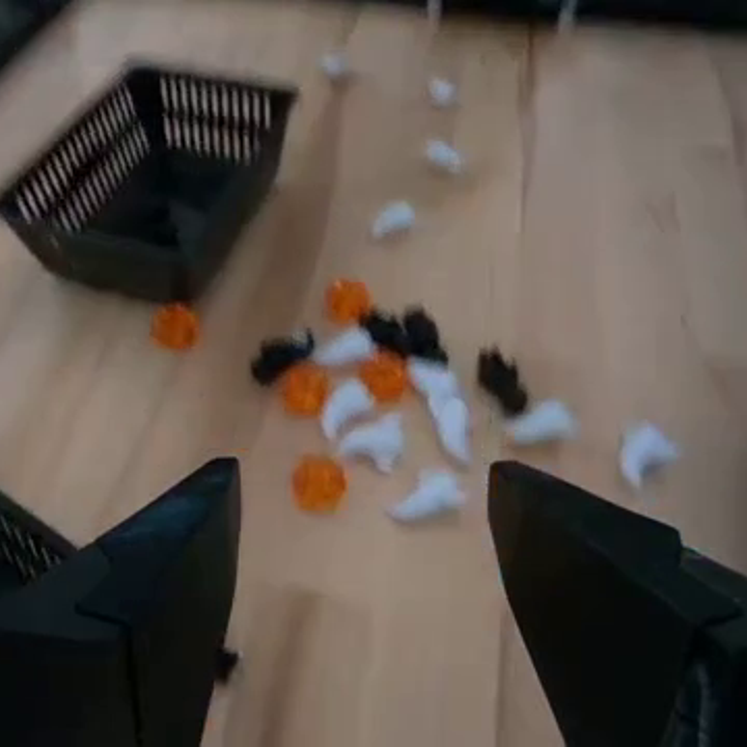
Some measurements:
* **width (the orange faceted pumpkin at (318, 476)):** 22 mm
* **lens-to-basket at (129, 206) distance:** 408 mm
